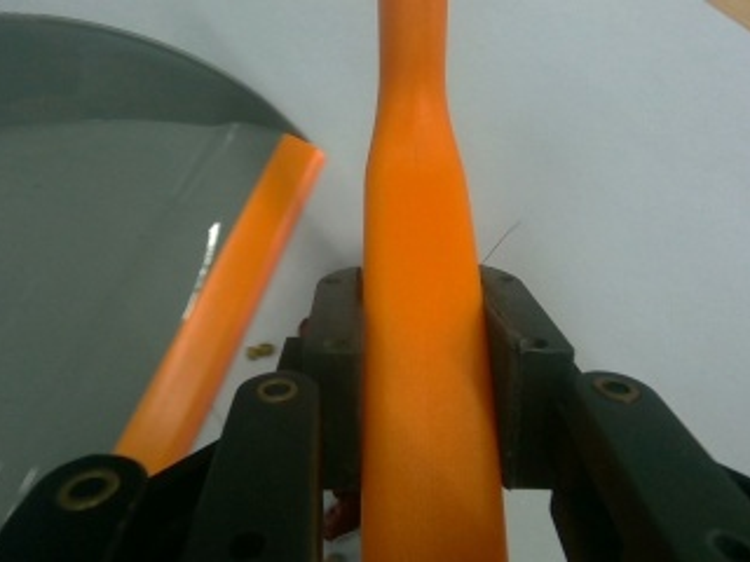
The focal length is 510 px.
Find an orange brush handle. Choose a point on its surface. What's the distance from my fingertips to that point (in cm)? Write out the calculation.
Where the fingertips would meet: pixel (409, 310), depth ≈ 11.2 cm
Orange brush handle: pixel (434, 513), depth ≈ 7.3 cm
Ahead = object depth − fingertip depth = 7.3 − 11.2 = -3.9 cm
Right of the fingertips ≈ 0.1 cm
Down from the fingertips ≈ 2.7 cm
Straight-line distance = √(ahead² + right² + down²) = √((-3.9)² + 0.1² + 2.7²) = 4.7 cm
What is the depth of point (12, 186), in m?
0.174
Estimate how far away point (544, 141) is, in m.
0.204
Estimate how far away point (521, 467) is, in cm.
7.9
